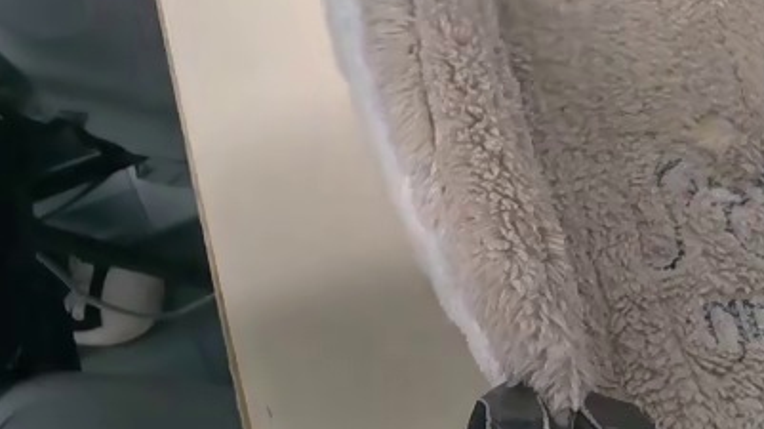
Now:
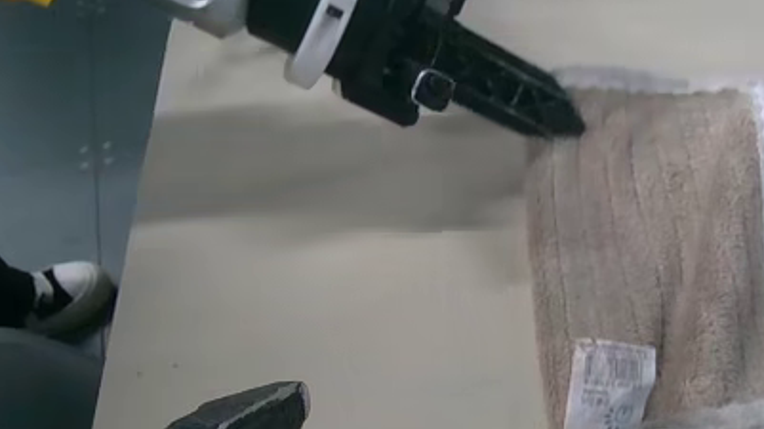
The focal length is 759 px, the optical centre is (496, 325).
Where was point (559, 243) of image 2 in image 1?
out of view
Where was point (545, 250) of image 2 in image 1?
out of view
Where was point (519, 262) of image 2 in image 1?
out of view
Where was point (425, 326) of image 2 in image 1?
out of view
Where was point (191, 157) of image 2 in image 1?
out of view
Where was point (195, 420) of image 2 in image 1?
on the gripper
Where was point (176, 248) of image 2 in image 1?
out of view
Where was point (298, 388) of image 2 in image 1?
on the gripper
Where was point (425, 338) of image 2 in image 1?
out of view
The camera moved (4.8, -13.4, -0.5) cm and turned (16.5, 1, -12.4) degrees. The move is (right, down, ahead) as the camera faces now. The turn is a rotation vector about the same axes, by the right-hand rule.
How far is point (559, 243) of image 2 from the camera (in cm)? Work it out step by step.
Same point in image 1: out of view, so can't triangulate
Depth ≈ 29.0 cm
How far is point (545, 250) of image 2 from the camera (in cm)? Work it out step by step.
Same point in image 1: out of view, so can't triangulate
Depth ≈ 28.8 cm
